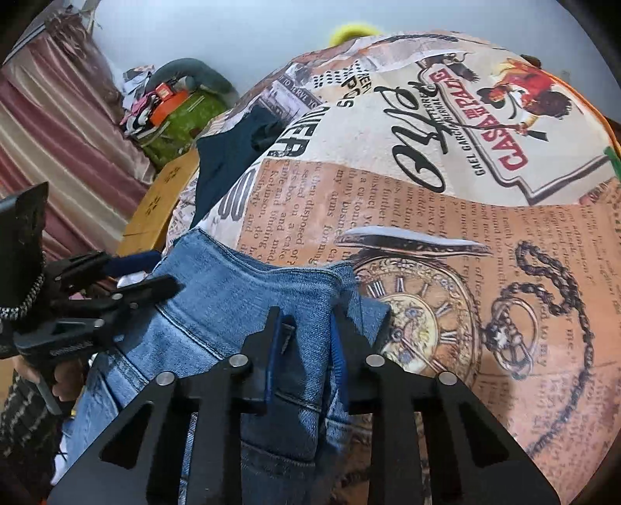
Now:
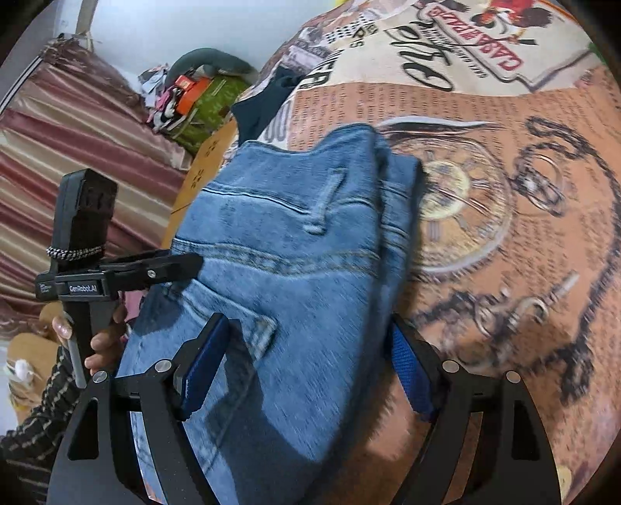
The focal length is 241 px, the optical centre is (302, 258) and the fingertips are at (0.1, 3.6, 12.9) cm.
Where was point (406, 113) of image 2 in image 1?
[385, 221]
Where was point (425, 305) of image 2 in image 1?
[361, 465]
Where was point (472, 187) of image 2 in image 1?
[439, 342]
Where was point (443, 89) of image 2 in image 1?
[433, 188]
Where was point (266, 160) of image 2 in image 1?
[213, 271]
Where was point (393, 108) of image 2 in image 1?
[371, 211]
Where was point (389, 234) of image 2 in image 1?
[331, 430]
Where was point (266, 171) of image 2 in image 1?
[211, 293]
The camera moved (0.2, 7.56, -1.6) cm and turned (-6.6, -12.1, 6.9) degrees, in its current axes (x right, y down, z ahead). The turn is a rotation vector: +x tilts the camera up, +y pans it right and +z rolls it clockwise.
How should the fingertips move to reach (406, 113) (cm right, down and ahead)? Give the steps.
Match in image 1: (385, 221)
Lens distortion: too large to triangulate
Estimated depth ≈ 18.0 cm
Right of the camera ≈ 9.7 cm
Down from the camera ≈ -13.6 cm
Offset = (right, down, depth) − fingertips = (9.7, -13.6, 18.0) − (0.1, 3.6, 12.9) = (9.6, -17.2, 5.1) cm
Would the fingertips close on that exact spot? no
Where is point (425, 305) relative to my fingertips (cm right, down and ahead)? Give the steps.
Match in image 1: (361, 465)
Lens distortion: too large to triangulate
Estimated depth ≈ 11.3 cm
Right of the camera ≈ 6.4 cm
Down from the camera ≈ 2.5 cm
Offset = (right, down, depth) − fingertips = (6.4, 2.5, 11.3) − (0.1, 3.6, 12.9) = (6.3, -1.1, -1.6) cm
Would the fingertips close on that exact spot? no
